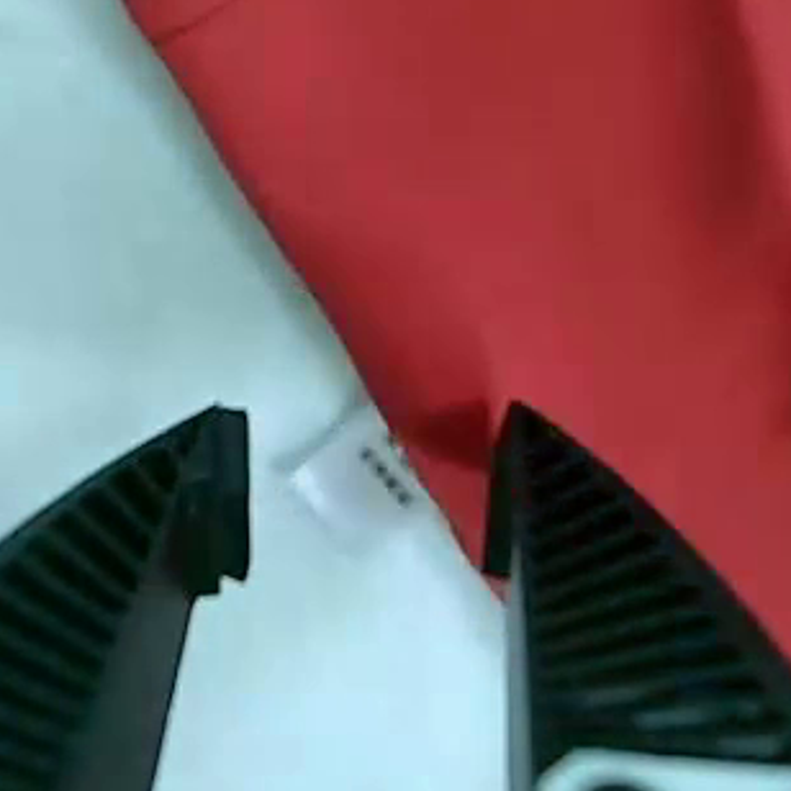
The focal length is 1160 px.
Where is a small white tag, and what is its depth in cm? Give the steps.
Pixel: (360, 486)
Edge pixels: (326, 437), (389, 531)
Span in the image = √((389 − 326)² + (531 − 437)²) = 113 px
Real span ≈ 1.4 cm
Distance from the camera = focal length × real span ÷ span in the image = 1160 × 1.4 ÷ 113 = 14.4 cm
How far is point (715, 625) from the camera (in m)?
0.094
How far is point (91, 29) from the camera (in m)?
0.128
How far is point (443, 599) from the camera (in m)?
0.144
